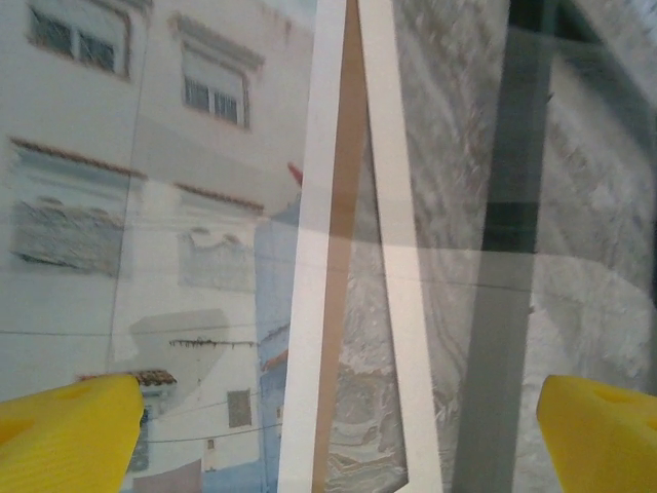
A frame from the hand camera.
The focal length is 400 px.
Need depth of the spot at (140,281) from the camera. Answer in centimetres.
around 13.4 cm
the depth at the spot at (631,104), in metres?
around 0.430 m
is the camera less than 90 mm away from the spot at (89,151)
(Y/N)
N
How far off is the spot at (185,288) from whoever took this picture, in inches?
around 5.6 in
